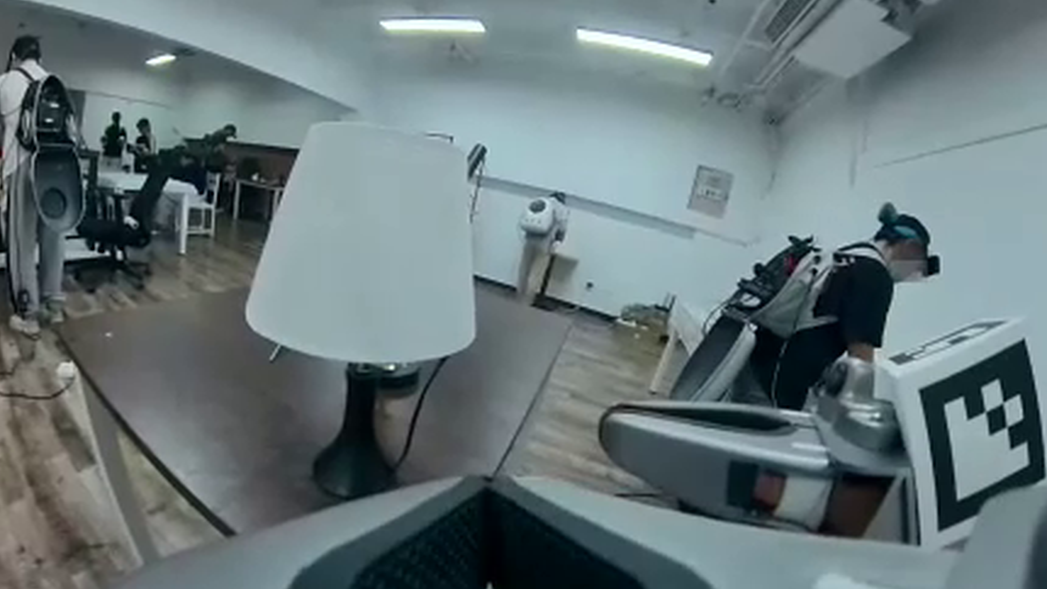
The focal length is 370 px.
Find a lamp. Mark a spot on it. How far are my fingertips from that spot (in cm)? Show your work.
Where the fingertips would meet: at (506, 468), depth: about 11.0 cm
Lamp: at (366, 259), depth: about 25.4 cm
Forward = object depth - fingertip depth = 25.4 - 11.0 = 14.4 cm
Right of the fingertips: about -9.0 cm
Down from the fingertips: about -8.3 cm
Distance = sqrt(forward^2 + right^2 + down^2) = sqrt(14.4^2 + (-9.0)^2 + (-8.3)^2) = 18.9 cm
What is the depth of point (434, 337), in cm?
27.2
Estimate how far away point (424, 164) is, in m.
0.273
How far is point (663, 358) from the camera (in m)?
2.413
